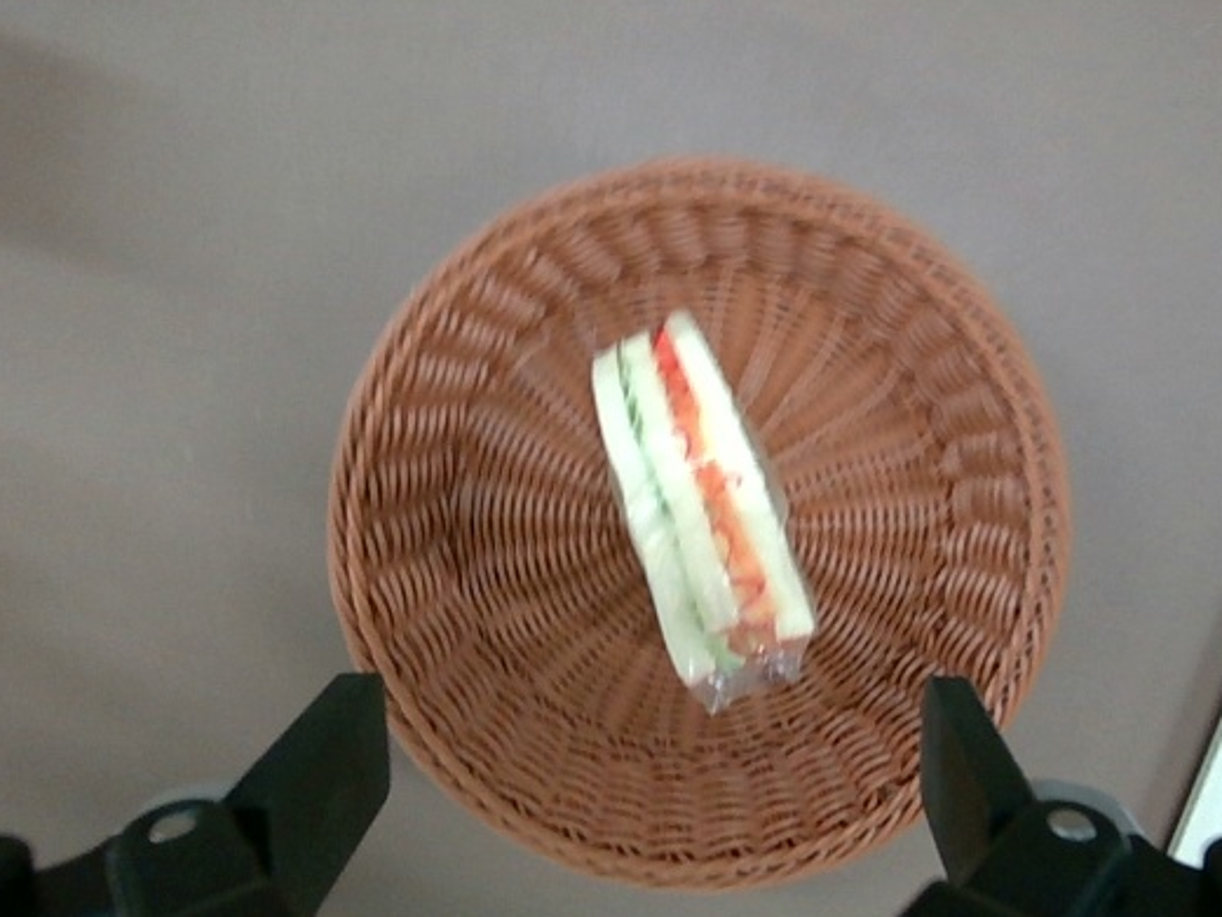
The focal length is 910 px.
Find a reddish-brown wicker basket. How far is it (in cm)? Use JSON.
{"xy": [491, 587], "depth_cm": 40.3}
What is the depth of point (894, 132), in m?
0.407
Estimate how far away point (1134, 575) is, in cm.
42.2
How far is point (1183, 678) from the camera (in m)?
0.426
